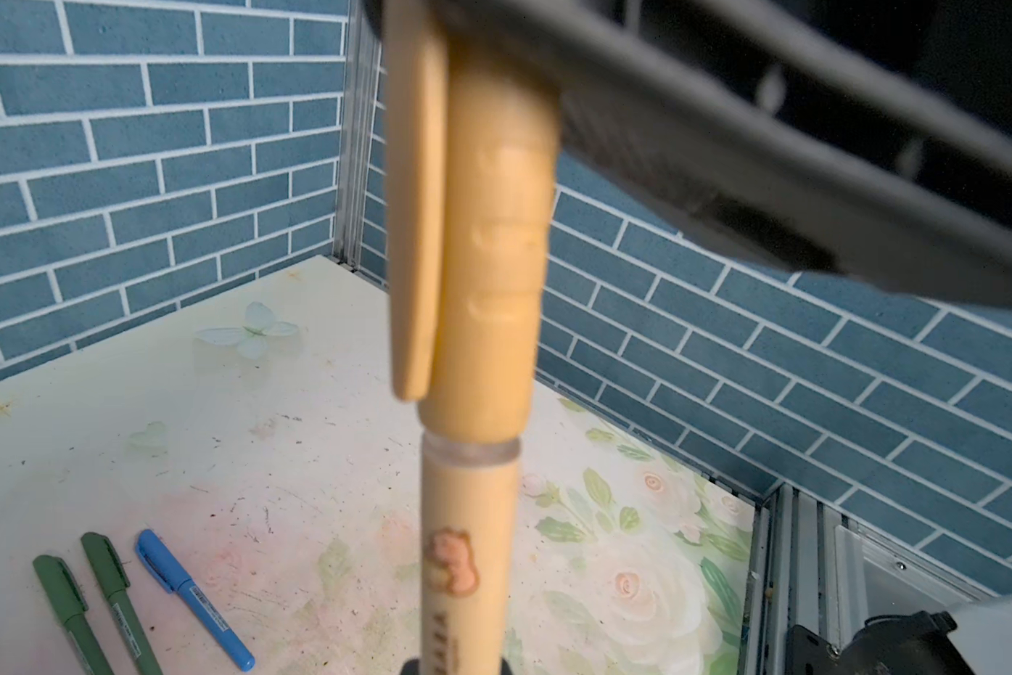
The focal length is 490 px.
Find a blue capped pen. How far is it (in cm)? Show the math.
Pixel: (195, 603)
Endpoints: (139, 536), (249, 671)
Apparent size = √((249 - 139)² + (671 - 536)²) = 174 px
Physical size ≈ 13.6 cm
Depth = focal length · physical size / apparent size = 490 · 13.6 / 174 = 38.3 cm
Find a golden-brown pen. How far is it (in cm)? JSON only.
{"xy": [463, 599], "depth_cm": 6.0}
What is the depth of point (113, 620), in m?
0.35
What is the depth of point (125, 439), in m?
0.46
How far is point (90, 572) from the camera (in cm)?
37.3
